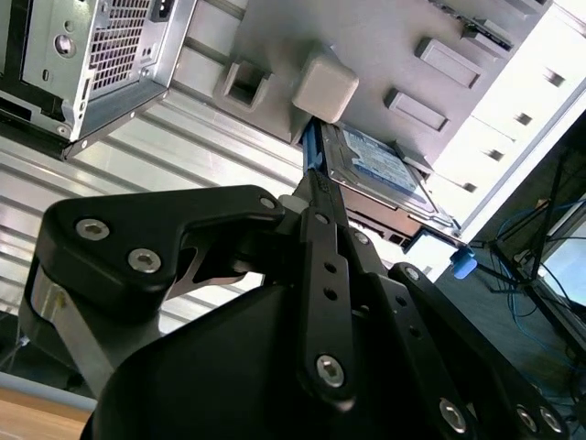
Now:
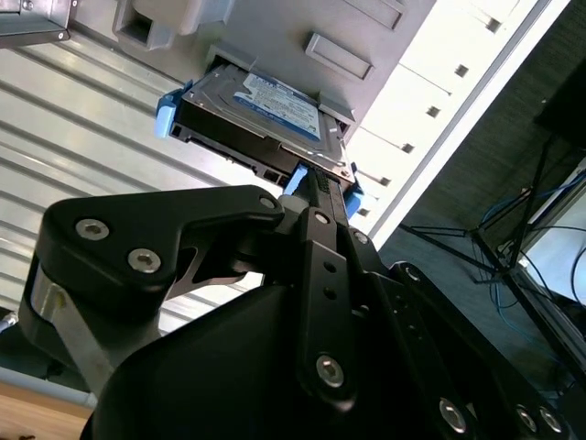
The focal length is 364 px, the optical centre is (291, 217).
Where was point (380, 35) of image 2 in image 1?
[456, 92]
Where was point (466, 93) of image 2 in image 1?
[529, 140]
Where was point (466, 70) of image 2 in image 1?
[530, 119]
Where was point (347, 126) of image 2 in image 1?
[427, 174]
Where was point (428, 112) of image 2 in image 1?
[490, 154]
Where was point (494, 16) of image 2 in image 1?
[558, 73]
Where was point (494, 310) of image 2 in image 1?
[510, 318]
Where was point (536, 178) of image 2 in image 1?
[553, 190]
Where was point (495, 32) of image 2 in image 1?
[559, 86]
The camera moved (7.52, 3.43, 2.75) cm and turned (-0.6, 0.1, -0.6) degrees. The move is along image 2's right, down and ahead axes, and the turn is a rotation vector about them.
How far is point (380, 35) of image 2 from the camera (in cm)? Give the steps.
Match in image 1: (456, 92)
Lens distortion: small
Without the rotation = (456, 92) rotated by (0.6, -0.1, 0.6) degrees = (457, 90)
Shift in x = 457 - 380 = 77 px
Pixels from centre = 457 - 291 = 166 px
Depth = (focal length · move right - pixels from centre · move ahead) / shift = (364 · 7.52 - 166 · 2.75) / 77 = (2737.28 - 456.5) / 77 = 2280.78 / 77 = 29.6 cm
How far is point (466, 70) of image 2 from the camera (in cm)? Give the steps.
Match in image 1: (530, 119)
Lens distortion: small
Without the rotation = (530, 119) rotated by (0.6, -0.1, 0.6) degrees = (531, 118)
Shift in x = 531 - 466 = 65 px
Pixels from centre = 531 - 291 = 240 px
Depth = (focal length · move right - pixels from centre · move ahead) / shift = (364 · 7.52 - 240 · 2.75) / 65 = (2737.28 - 660) / 65 = 2077.28 / 65 = 32.0 cm
